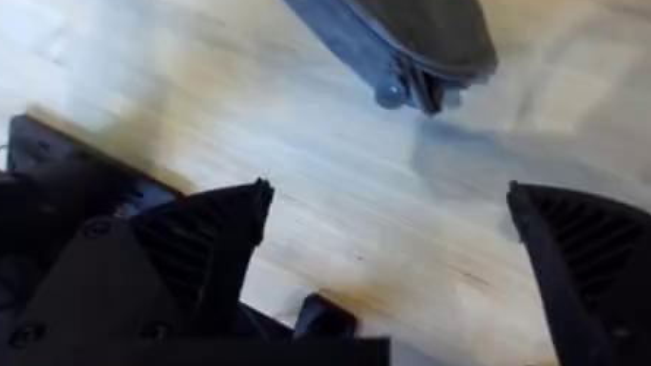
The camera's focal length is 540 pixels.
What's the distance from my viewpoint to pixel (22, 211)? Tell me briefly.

Roughly 41.1 centimetres.

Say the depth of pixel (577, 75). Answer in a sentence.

It's 30.9 centimetres away.

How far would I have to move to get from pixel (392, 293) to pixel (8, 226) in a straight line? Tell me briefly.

About 27.6 centimetres, straight-line.

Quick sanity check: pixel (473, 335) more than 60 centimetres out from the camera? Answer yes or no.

No

